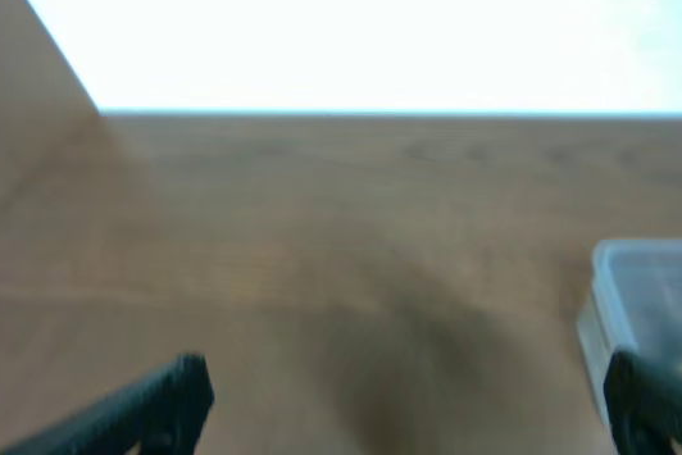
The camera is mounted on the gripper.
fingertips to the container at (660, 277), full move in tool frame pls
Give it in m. right: 0.225, down: 0.124, forward: 0.229
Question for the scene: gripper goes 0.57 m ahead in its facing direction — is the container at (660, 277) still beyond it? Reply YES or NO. NO.
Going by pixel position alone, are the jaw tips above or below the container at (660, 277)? Below.
